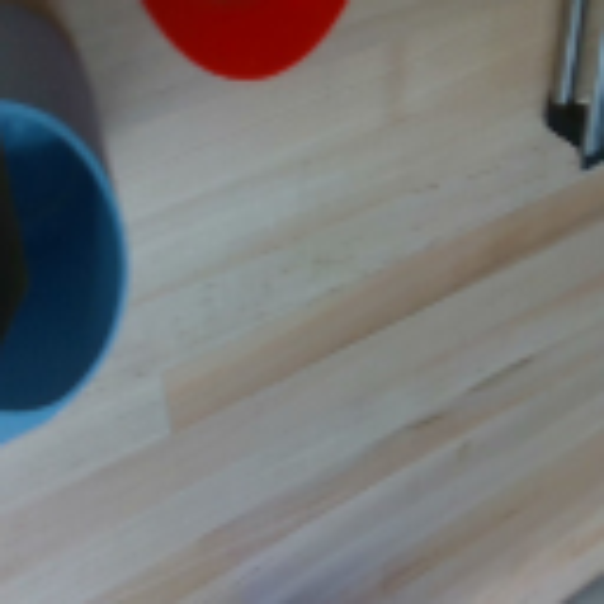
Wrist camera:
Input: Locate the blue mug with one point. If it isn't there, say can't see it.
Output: column 49, row 261
